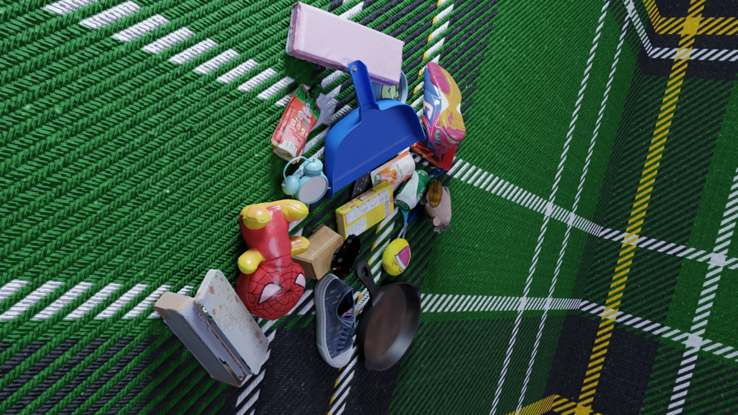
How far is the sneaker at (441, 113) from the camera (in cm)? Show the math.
Opposite edges: (436, 63), (442, 154)
Real span across the line of sight ≈ 20.6 cm
Span in the image = √((442 - 436)² + (154 - 63)²) = 91 px
Focal length ≈ 530 px
Depth = focal length × real span / span in the image = 530 × 20.6 / 91 = 120.0 cm
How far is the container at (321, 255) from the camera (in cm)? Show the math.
Opposite edges: (339, 235), (305, 276)
Real span across the line of sight ≈ 10.7 cm
Span in the image = √((339 - 305)² + (276 - 235)²) = 53 px
Depth = focal length × real span / span in the image = 530 × 10.7 / 53 = 107.0 cm
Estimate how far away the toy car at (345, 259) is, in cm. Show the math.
Opposite edges: (355, 235), (336, 275)
Real span across the line of sight ≈ 8.8 cm
Span in the image = √((355 - 336)² + (275 - 235)²) = 44 px
Depth = focal length × real span / span in the image = 530 × 8.8 / 44 = 106.0 cm
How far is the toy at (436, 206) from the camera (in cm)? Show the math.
Opposite edges: (430, 184), (449, 226)
Real span across the line of sight ≈ 11.5 cm
Span in the image = √((449 - 430)² + (226 - 184)²) = 46 px
Depth = focal length × real span / span in the image = 530 × 11.5 / 46 = 132.5 cm
